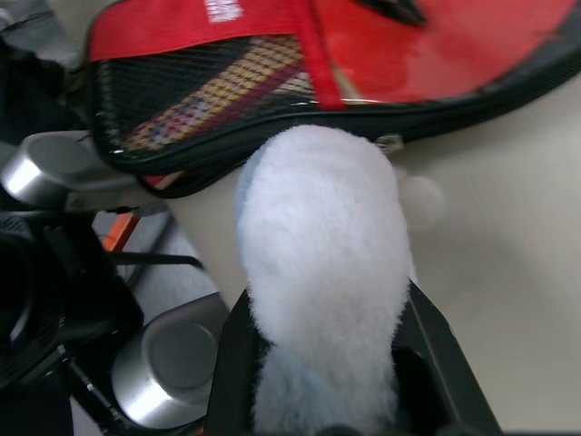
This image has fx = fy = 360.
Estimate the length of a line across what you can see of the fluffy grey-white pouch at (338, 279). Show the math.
True size ≈ 3.0 cm
Edge pixels: (248, 288), (411, 273)
Apparent size = √((411 - 248)² + (288 - 273)²) = 164 px
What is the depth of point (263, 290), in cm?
6.1
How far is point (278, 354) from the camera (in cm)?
6.0
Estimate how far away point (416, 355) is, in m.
0.060
